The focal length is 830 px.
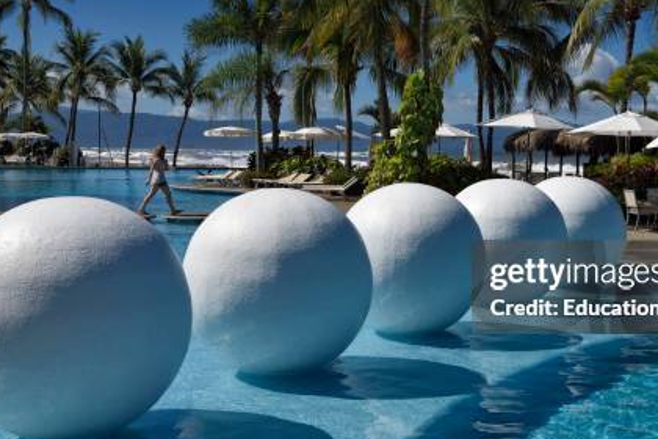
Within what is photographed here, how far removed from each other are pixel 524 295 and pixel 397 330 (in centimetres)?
196

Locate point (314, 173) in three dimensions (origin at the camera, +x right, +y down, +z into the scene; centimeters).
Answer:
(-60, -191, 3416)

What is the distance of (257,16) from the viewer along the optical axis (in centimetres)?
3692

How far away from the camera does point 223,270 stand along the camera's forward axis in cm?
672

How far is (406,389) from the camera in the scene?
7059 mm

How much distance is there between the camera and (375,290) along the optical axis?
826 cm

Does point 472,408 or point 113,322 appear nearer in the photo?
point 113,322

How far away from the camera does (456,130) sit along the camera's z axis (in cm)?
3448

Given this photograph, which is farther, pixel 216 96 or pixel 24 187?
pixel 216 96

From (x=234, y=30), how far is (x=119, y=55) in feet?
92.5

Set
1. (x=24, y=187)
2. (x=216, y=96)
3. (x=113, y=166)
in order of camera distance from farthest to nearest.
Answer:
(x=113, y=166) → (x=216, y=96) → (x=24, y=187)

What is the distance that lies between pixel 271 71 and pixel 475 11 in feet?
42.1

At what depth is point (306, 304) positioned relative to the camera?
6.66 m

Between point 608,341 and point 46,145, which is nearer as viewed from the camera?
point 608,341

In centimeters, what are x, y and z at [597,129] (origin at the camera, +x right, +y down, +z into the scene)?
(701, -235, 2116)

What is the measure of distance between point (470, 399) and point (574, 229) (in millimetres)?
5011

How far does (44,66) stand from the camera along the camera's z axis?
68656 millimetres

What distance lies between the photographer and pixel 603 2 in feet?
87.7

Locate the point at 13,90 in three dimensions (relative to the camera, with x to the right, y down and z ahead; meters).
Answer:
(-25.67, -10.58, 69.05)

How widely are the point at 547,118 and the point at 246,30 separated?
52.7 feet

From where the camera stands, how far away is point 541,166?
72.3 metres

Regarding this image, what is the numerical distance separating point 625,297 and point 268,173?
27010 millimetres

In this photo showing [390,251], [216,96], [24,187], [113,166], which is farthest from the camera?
[113,166]
